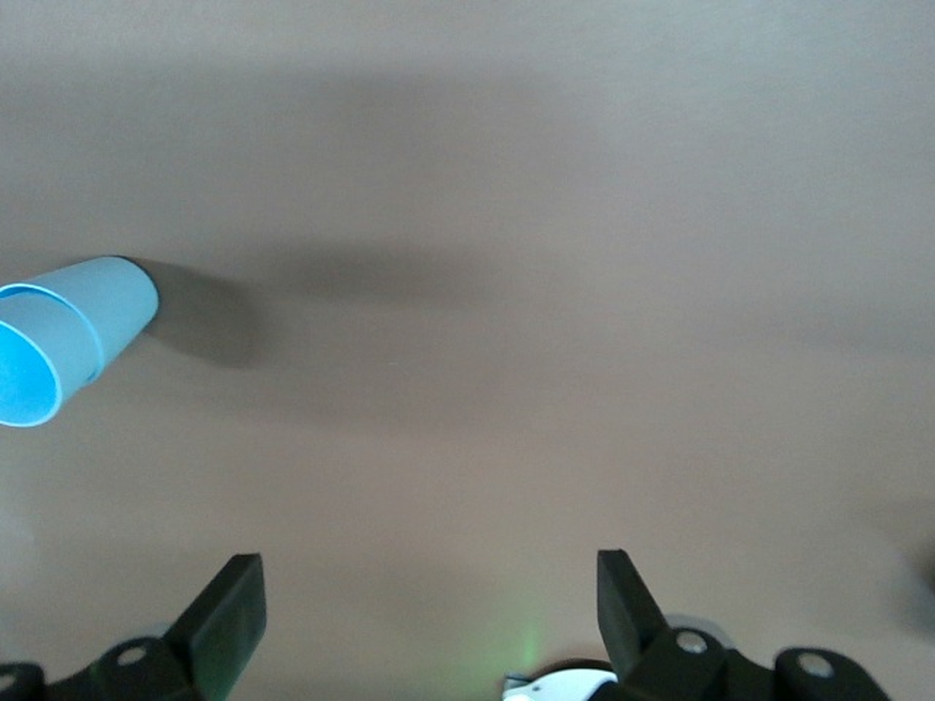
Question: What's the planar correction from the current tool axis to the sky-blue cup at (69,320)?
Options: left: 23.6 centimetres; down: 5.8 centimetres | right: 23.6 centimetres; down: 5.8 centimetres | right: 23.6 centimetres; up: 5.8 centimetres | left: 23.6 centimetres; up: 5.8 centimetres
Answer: left: 23.6 centimetres; up: 5.8 centimetres

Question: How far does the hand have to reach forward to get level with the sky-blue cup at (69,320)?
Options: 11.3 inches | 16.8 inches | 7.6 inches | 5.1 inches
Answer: 7.6 inches

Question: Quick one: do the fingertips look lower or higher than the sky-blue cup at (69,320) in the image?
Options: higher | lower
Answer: lower

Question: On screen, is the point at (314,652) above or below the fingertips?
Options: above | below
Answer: below

